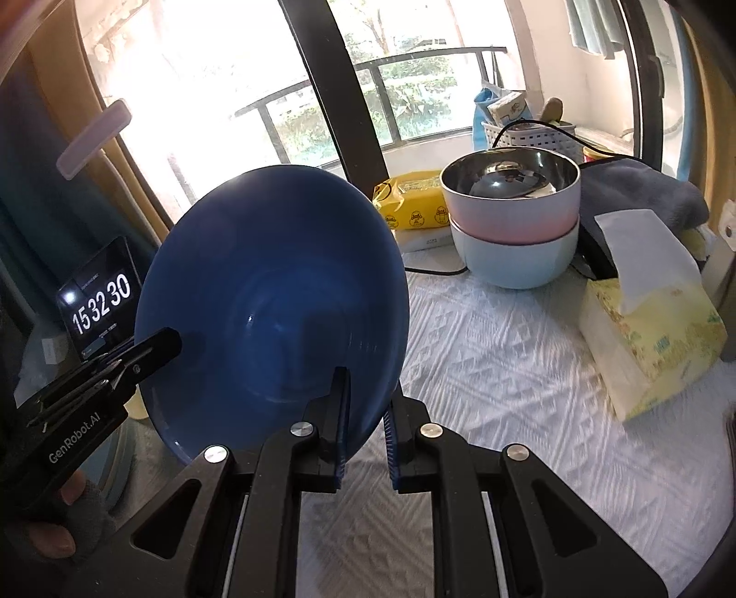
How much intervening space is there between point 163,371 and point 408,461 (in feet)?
0.489

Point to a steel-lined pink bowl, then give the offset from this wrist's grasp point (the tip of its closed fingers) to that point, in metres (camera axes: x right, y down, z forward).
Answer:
(510,202), offset (0.091, -0.099, 0.025)

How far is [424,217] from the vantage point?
0.984 feet

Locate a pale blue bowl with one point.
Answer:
(514,257)

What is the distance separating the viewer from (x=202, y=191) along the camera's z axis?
5.567ft

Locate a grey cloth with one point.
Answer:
(643, 193)

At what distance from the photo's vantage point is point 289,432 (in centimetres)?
7.6

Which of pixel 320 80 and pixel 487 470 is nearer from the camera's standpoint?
pixel 487 470

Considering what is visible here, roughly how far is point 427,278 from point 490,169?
4.95 inches

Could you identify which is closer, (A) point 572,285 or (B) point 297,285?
(B) point 297,285

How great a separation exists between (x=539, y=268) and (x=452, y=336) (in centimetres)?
8.9

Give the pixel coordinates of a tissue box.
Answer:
(652,340)

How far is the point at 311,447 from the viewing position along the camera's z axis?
0.074m

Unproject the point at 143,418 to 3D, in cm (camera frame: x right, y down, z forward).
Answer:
(-18.7, 10.0, 17.0)

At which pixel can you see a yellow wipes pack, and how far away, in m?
(414, 202), 0.292 m

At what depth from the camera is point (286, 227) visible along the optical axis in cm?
15.1

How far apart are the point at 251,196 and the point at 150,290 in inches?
3.50

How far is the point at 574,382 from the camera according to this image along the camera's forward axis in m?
0.150

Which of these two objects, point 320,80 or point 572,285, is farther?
point 320,80

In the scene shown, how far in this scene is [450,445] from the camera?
0.070 meters

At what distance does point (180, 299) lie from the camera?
156 millimetres

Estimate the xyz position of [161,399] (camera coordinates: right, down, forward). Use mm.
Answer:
(-118, 58, 127)
